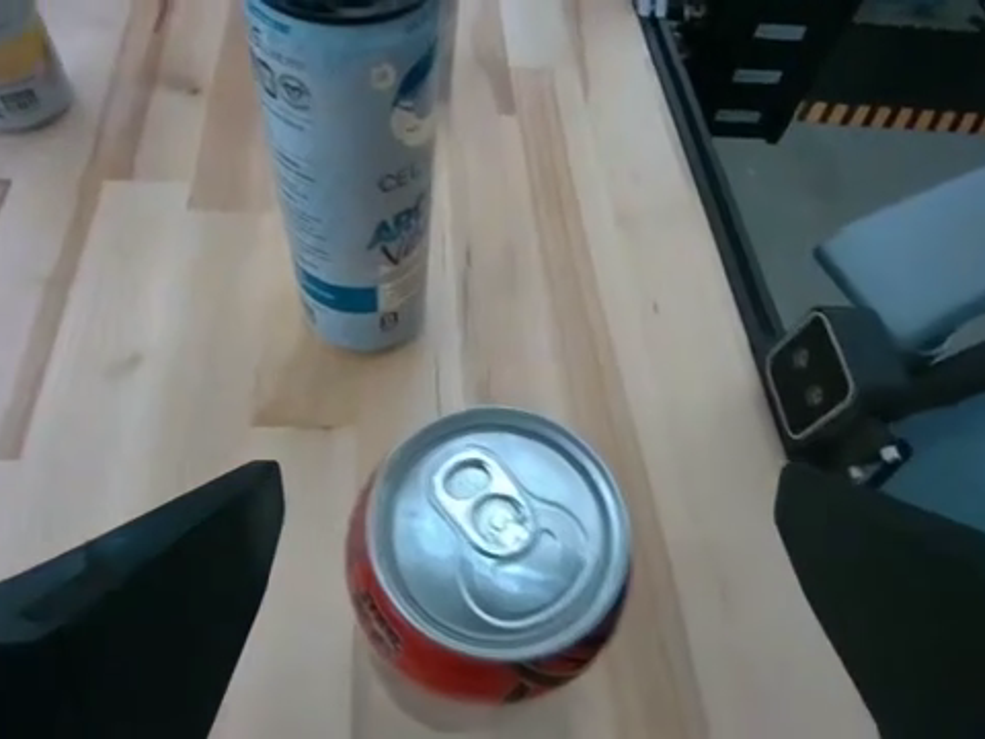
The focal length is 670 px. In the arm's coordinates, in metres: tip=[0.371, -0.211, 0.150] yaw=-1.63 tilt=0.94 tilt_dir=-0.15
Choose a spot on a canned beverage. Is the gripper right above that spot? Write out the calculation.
Canned beverage: at (491, 522)
Spot straight below the gripper: (501, 556)
Offset right in the picture ≈ -0.001 m
Offset up in the picture ≈ 0.007 m
Picture right, in the arm's axes = (cos(yaw), sin(yaw)) = (cos(-1.63), sin(-1.63)) = (-0.059, -0.998)
Picture up, in the arm's axes = (-sin(yaw), cos(yaw)) = (0.998, -0.059)
Move = offset right * picture right + offset up * picture up = -0.001 * (-0.059, -0.998) + 0.007 * (0.998, -0.059) = (0.007, 0.001) m
Goal = tip + move = (0.371, -0.211) + (0.007, 0.001) = (0.378, -0.210) m
Length of the move = sqrt(0.007^2 + 0.001^2) = 0.007 m
Lined up (within 0.02 m)? 0.007 < 0.02, so yes
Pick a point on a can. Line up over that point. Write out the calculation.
Can: at (345, 52)
Spot straight below the gripper: (501, 556)
Offset right in the picture ≈ -0.043 m
Offset up in the picture ≈ 0.125 m
Picture right, in the arm's axes = (cos(yaw), sin(yaw)) = (cos(-1.63), sin(-1.63)) = (-0.059, -0.998)
Picture up, in the arm's axes = (-sin(yaw), cos(yaw)) = (0.998, -0.059)
Move = offset right * picture right + offset up * picture up = -0.043 * (-0.059, -0.998) + 0.125 * (0.998, -0.059) = (0.127, 0.036) m
Goal = tip + move = (0.371, -0.211) + (0.127, 0.036) = (0.498, -0.175) m
Length of the move = sqrt(0.127^2 + 0.036^2) = 0.132 m
Lined up to begin with (within 0.02 m)? 0.132 >= 0.02, so no
